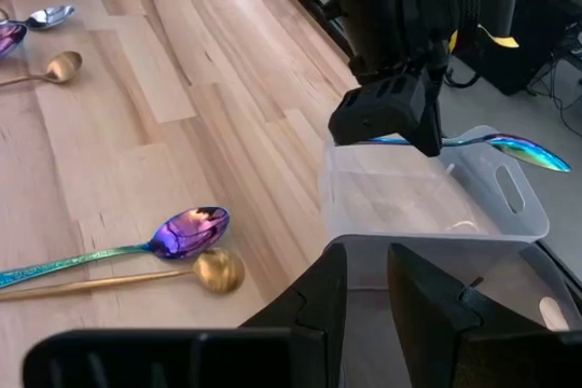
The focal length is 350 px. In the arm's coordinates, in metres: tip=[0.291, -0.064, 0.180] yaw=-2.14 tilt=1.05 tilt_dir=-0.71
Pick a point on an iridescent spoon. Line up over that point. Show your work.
Iridescent spoon: at (188, 233)
Where the gripper would land: (289, 382)
Offset right in the image ≈ -0.094 m
Offset up in the image ≈ 0.100 m
Image right, in the arm's axes = (cos(yaw), sin(yaw)) = (cos(-2.14), sin(-2.14)) = (-0.539, -0.842)
Image up, in the arm's axes = (-sin(yaw), cos(yaw)) = (0.842, -0.539)
Move = offset right * image right + offset up * image up = -0.094 * (-0.539, -0.842) + 0.100 * (0.842, -0.539) = (0.135, 0.025) m
Target = tip + move = (0.291, -0.064) + (0.135, 0.025) = (0.426, -0.039) m
Length of the move = sqrt(0.135^2 + 0.025^2) = 0.137 m
Lined up before the move (within 0.02 m)? 0.137 >= 0.02, so no
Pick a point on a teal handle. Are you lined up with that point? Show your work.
Teal handle: at (18, 275)
Where the gripper would land: (289, 382)
Offset right in the image ≈ -0.201 m
Offset up in the image ≈ 0.059 m
Image right, in the arm's axes = (cos(yaw), sin(yaw)) = (cos(-2.14), sin(-2.14)) = (-0.539, -0.842)
Image up, in the arm's axes = (-sin(yaw), cos(yaw)) = (0.842, -0.539)
Move = offset right * image right + offset up * image up = -0.201 * (-0.539, -0.842) + 0.059 * (0.842, -0.539) = (0.158, 0.137) m
Target = tip + move = (0.291, -0.064) + (0.158, 0.137) = (0.449, 0.073) m
Length of the move = sqrt(0.158^2 + 0.137^2) = 0.209 m
Lined up (within 0.02 m)? 0.209 >= 0.02, so no
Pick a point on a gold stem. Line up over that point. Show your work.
Gold stem: at (80, 286)
Where the gripper would land: (289, 382)
Offset right in the image ≈ -0.161 m
Offset up in the image ≈ 0.055 m
Image right, in the arm's axes = (cos(yaw), sin(yaw)) = (cos(-2.14), sin(-2.14)) = (-0.539, -0.842)
Image up, in the arm's axes = (-sin(yaw), cos(yaw)) = (0.842, -0.539)
Move = offset right * image right + offset up * image up = -0.161 * (-0.539, -0.842) + 0.055 * (0.842, -0.539) = (0.133, 0.106) m
Target = tip + move = (0.291, -0.064) + (0.133, 0.106) = (0.424, 0.042) m
Length of the move = sqrt(0.133^2 + 0.106^2) = 0.170 m
Lined up before the move (within 0.02 m)? 0.170 >= 0.02, so no
